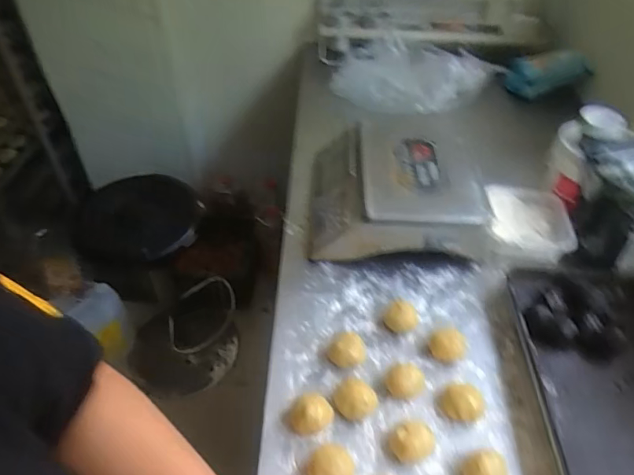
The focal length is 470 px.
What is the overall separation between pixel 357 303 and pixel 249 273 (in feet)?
3.362

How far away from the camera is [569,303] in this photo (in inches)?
31.71

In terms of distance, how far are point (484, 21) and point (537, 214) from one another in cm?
72.6

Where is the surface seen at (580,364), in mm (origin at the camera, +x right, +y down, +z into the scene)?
(400, 193, 720)

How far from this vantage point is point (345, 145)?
3.313 feet

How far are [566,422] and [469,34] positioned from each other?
114.3 cm

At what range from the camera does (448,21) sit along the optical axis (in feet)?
4.747

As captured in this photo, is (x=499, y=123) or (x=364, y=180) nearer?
(x=364, y=180)

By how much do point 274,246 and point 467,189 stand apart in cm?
101.4

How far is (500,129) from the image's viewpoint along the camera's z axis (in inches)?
52.57

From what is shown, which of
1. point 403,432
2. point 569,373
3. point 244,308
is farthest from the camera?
point 244,308

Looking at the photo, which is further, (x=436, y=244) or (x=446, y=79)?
(x=446, y=79)

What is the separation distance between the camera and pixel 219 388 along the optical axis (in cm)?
162.1

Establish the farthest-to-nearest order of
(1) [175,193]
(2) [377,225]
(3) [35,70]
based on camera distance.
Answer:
1. (3) [35,70]
2. (1) [175,193]
3. (2) [377,225]

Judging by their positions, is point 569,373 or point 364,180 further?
point 364,180

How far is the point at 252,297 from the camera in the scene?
1799 mm

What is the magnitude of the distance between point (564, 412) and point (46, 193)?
5.712 ft

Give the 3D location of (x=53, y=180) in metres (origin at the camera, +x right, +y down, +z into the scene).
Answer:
(-0.936, -0.202, 1.684)

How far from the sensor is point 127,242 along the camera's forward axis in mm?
1125

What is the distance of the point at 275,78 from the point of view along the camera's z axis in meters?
1.758

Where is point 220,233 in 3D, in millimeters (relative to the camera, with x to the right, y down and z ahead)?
(-369, -17, 1818)

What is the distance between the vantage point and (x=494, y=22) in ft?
4.490

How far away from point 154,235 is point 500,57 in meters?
1.076
